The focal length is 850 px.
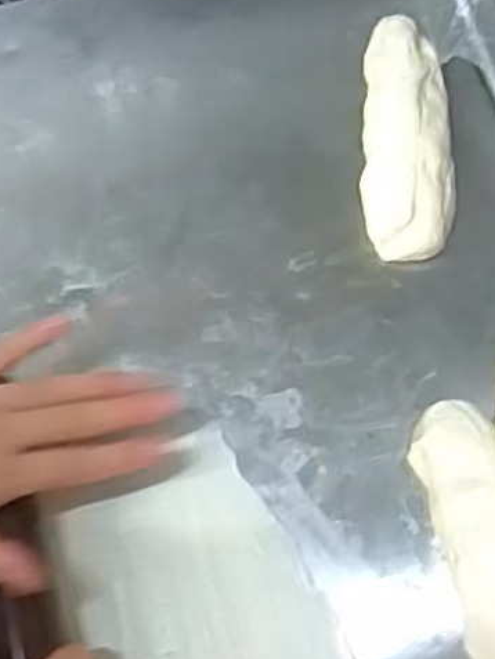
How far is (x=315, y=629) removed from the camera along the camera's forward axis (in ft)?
1.400

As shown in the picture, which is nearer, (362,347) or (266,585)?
(266,585)

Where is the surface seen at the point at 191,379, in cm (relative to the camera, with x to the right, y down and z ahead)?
(-3.1, 2.8, 47.7)

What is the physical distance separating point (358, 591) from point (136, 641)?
117 mm

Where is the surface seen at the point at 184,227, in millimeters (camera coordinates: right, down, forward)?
(-39, -62, 537)

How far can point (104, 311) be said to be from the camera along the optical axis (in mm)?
495

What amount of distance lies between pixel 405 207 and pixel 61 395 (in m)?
0.219

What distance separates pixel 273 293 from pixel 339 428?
0.091 meters

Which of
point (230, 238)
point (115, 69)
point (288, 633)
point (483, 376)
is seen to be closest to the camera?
point (288, 633)

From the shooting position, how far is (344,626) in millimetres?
427

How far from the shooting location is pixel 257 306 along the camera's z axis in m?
0.499

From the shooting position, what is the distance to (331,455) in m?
0.459

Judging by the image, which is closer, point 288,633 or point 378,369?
point 288,633

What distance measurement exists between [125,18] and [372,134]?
19.5 cm

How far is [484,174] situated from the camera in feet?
1.688

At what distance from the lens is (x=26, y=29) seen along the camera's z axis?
58.9 cm

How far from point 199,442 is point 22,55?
30.2cm

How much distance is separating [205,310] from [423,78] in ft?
0.625

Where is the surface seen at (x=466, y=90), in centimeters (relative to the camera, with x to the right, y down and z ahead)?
(12.9, -13.9, 51.4)

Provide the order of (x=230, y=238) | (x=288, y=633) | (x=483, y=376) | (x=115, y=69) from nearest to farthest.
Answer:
(x=288, y=633) < (x=483, y=376) < (x=230, y=238) < (x=115, y=69)

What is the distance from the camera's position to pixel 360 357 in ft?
1.585

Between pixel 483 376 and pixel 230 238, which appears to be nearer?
pixel 483 376

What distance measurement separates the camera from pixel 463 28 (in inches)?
20.24
